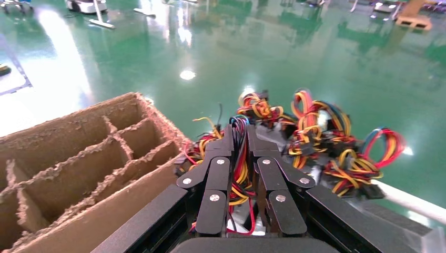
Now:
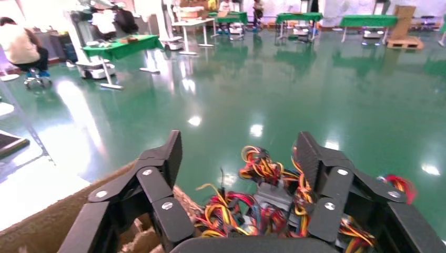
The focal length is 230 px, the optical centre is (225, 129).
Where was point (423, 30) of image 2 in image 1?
[435, 11]
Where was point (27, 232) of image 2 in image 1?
[14, 147]
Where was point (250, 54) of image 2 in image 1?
[254, 11]
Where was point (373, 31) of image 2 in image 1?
[385, 3]
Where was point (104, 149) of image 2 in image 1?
[91, 90]
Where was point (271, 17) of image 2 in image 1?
out of view
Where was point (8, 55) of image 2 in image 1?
out of view
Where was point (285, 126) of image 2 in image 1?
[279, 90]
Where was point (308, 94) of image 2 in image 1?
[307, 61]
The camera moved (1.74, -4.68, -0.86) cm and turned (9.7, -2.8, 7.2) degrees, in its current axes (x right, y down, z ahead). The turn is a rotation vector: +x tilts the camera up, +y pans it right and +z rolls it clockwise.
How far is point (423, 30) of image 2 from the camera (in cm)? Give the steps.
In image 1: (435, 11)
Lens distortion: small
Without the rotation = (435, 11) rotated by (-9.7, 2.8, -7.2) degrees = (425, 28)
Parallax in x = 425 - 423 = 2 px, too small to triangulate
Estimated depth ≈ 673.4 cm
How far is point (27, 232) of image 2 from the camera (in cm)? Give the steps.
In image 1: (14, 147)
Lens distortion: small
Without the rotation = (14, 147) rotated by (-9.7, 2.8, -7.2) degrees = (33, 211)
Parallax in y = 211 - 232 = -21 px
Pixels from centre = 211 - 129 = 82 px
Depth = (focal length · move down - pixels from centre · move ahead) / parallax = (230 · (-4.68) - 82 · (-0.86)) / (-21) = (-1076.4 - (-70.52)) / (-21) = -1005.88 / (-21) = 47.9 cm
